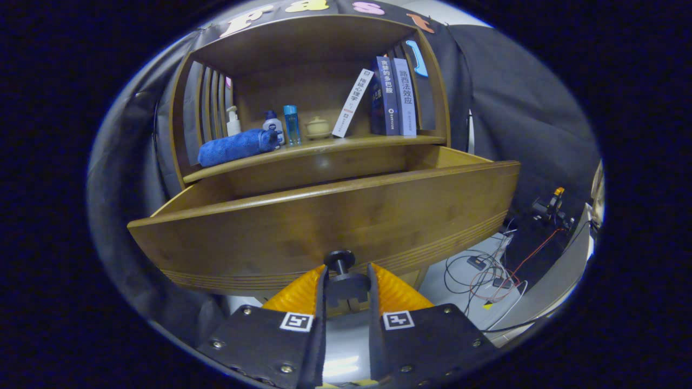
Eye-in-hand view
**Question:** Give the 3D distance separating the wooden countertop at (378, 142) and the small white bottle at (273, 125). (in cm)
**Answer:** The vector from the wooden countertop at (378, 142) to the small white bottle at (273, 125) has a length of 36.5 centimetres.

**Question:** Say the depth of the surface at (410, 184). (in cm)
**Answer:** Looking through the camera, the surface at (410, 184) is about 13.9 centimetres away.

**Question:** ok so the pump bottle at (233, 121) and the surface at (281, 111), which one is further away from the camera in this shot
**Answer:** When the pump bottle at (233, 121) and the surface at (281, 111) are compared by camera distance, the farther is the surface at (281, 111).

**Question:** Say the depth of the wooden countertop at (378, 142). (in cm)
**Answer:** The wooden countertop at (378, 142) is at a depth of 29.0 centimetres.

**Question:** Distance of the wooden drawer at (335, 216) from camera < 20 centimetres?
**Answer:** Yes

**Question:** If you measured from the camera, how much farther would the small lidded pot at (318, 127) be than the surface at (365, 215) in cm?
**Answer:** The difference in camera distance, the small lidded pot at (318, 127) minus the surface at (365, 215), is 32.1 centimetres.

